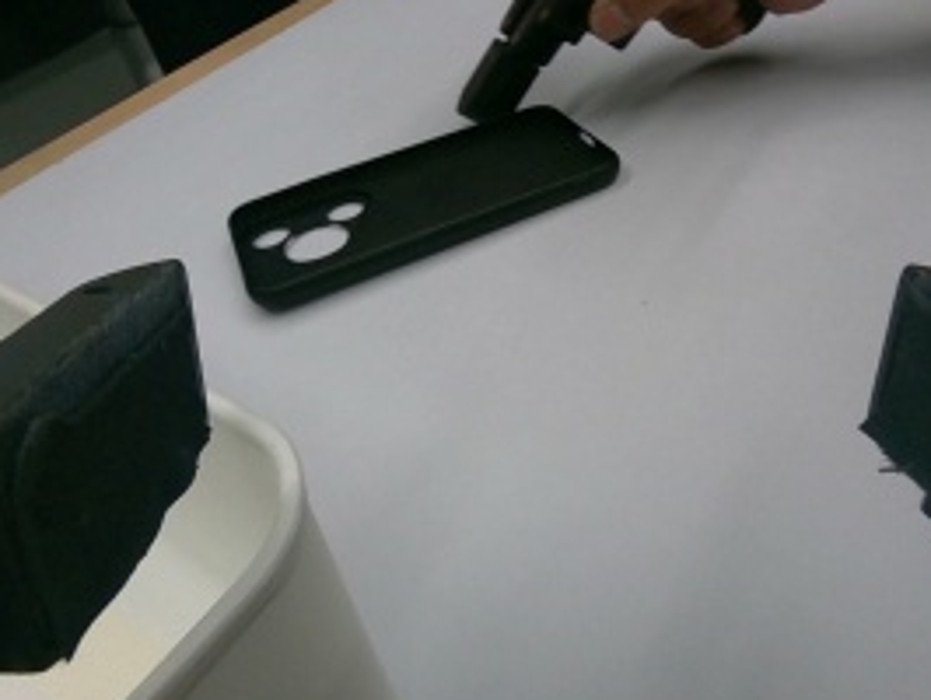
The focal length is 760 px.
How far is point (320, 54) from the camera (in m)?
0.526
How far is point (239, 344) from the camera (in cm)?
29.0
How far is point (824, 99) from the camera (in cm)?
34.9
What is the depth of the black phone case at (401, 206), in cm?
34.3
